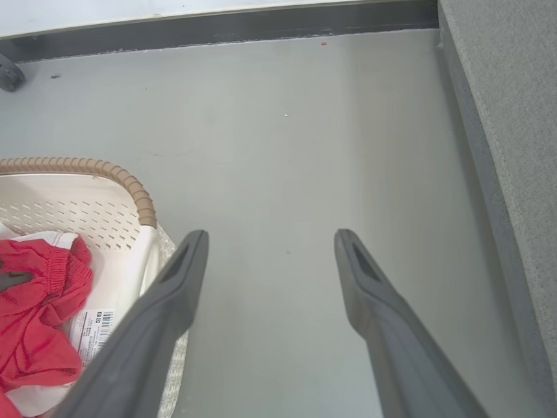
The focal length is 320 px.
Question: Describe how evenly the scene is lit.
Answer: The light is soft and fairly even, with only faint shadows on the floor.

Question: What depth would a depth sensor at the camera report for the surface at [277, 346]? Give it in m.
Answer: 0.310 m

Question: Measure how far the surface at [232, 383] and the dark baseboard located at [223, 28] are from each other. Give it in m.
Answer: 0.502 m

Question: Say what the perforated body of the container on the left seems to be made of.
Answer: It looks like off-white moulded plastic.

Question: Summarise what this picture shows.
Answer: Two dark grey gripper fingers reach over a plain grey floor, with a pale basket holding red and white fabric on the left and a speckled grey surface along the right.

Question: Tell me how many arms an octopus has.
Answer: An octopus has eight arms.

